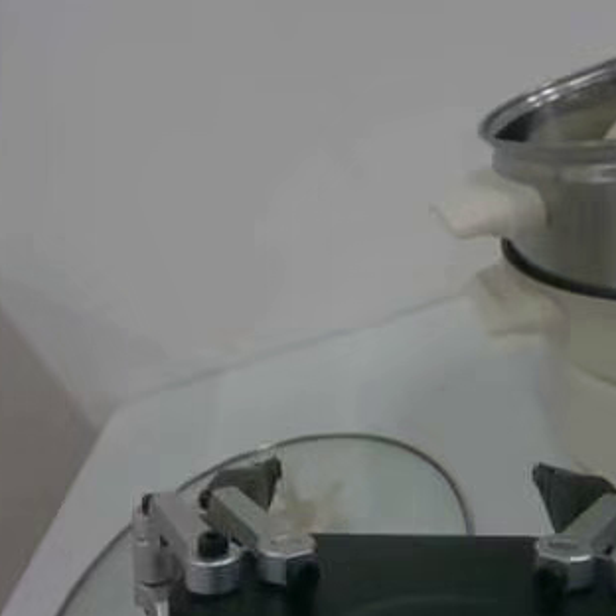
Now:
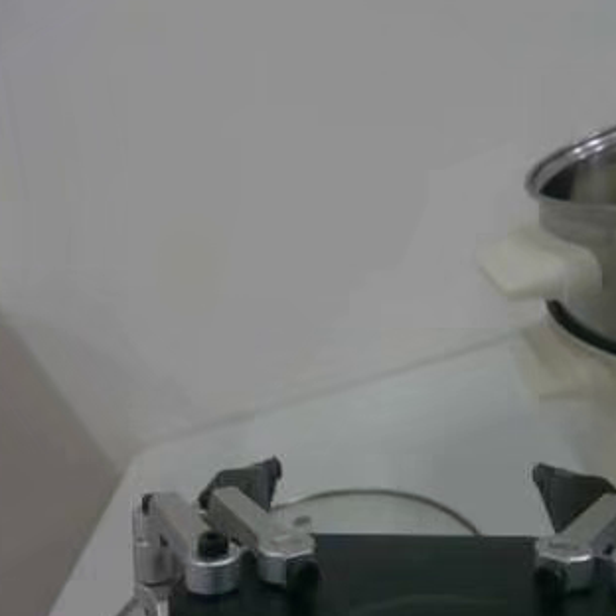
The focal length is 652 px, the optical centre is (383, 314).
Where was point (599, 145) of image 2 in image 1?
[553, 93]
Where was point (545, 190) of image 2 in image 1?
[499, 136]
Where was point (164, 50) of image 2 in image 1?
[127, 3]
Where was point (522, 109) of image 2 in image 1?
[486, 62]
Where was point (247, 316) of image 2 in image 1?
[219, 273]
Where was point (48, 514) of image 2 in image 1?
[29, 471]
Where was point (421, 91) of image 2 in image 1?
[386, 44]
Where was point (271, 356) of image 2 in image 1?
[244, 311]
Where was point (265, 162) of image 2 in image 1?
[232, 118]
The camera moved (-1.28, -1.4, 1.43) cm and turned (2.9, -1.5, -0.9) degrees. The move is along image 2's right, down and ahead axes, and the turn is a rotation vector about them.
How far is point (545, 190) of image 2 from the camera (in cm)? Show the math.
Match in image 1: (499, 136)
Lens distortion: small
With the camera's turn undone = (499, 136) rotated by (-2.9, 1.5, 0.9) degrees = (518, 172)
Shift in x = 518 - 545 = -27 px
Pixels from centre = 518 - 383 = 135 px
Depth = (focal length · move right - pixels from centre · move ahead) / shift = (652 · (-1.28) - 135 · 1.43) / (-27) = (-834.56 - 193.05) / (-27) = -1027.61 / (-27) = 38.1 cm
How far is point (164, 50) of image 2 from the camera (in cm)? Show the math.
Match in image 1: (127, 3)
Lens distortion: small
With the camera's turn undone = (127, 3) rotated by (-2.9, 1.5, 0.9) degrees = (156, 42)
Shift in x = 156 - 164 = -8 px, too small to triangulate
Depth ≈ 58.6 cm
